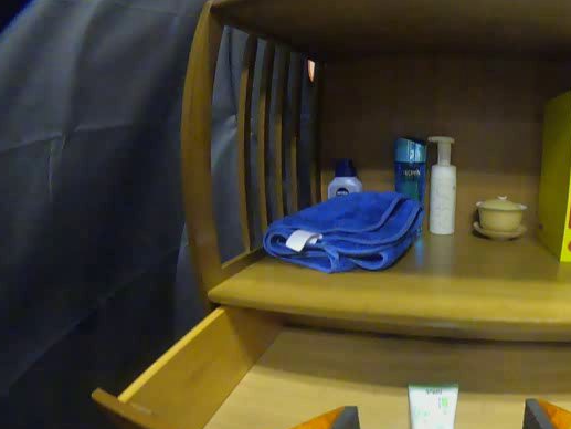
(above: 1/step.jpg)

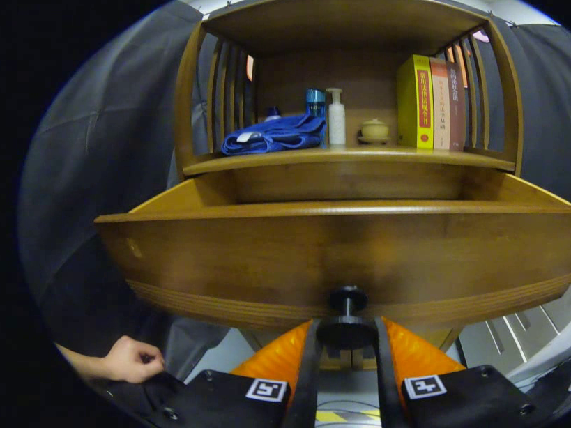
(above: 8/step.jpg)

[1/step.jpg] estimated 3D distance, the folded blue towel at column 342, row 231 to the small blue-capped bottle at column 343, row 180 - 9.2 inches
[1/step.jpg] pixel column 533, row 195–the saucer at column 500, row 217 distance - 4.5 inches
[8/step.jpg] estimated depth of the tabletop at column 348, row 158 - 11.2 inches
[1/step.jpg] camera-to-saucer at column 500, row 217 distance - 19.9 inches
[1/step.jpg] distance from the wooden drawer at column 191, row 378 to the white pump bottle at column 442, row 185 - 20.6 inches
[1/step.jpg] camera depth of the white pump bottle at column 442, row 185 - 23.0 inches
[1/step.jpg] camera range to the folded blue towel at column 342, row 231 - 18.3 inches
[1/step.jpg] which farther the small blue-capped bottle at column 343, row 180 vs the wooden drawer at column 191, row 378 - the small blue-capped bottle
